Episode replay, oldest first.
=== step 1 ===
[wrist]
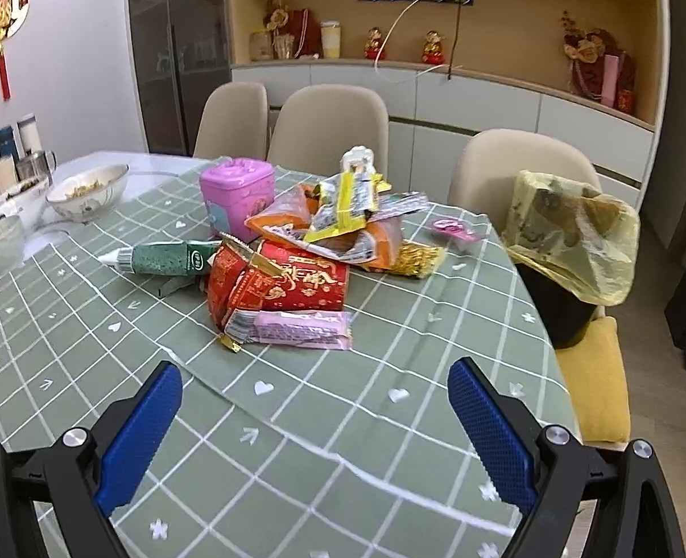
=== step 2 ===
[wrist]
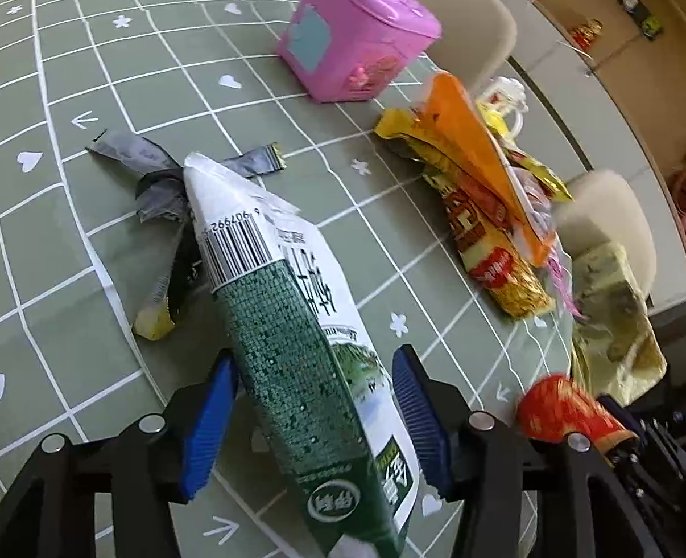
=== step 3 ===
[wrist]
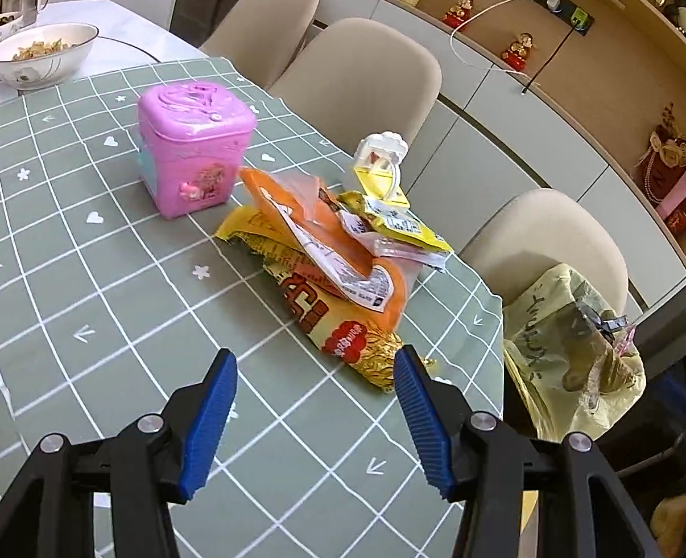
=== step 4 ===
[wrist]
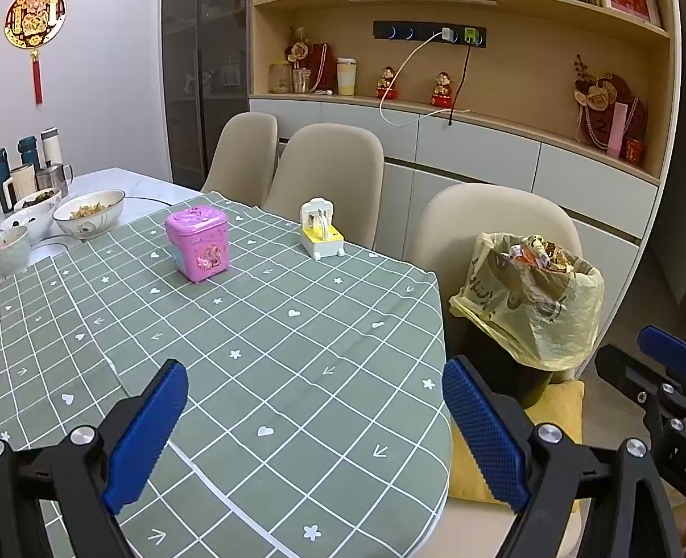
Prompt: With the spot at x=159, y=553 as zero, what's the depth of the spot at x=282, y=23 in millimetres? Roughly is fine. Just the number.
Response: 1171

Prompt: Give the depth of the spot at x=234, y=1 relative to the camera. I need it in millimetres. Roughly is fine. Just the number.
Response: 1216

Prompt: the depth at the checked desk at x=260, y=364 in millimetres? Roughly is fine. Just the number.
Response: 368

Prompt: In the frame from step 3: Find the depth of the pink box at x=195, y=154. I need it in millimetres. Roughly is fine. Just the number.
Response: 217

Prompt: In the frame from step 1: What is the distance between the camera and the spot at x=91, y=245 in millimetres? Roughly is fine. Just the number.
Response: 435

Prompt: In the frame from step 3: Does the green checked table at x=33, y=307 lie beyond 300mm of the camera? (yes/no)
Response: no

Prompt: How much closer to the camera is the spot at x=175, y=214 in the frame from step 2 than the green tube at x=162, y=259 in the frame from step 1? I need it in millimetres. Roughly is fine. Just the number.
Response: 199

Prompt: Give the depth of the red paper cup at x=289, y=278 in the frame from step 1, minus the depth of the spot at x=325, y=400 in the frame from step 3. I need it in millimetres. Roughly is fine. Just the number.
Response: 73

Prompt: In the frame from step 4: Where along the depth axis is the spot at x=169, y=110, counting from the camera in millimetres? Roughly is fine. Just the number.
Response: 1821

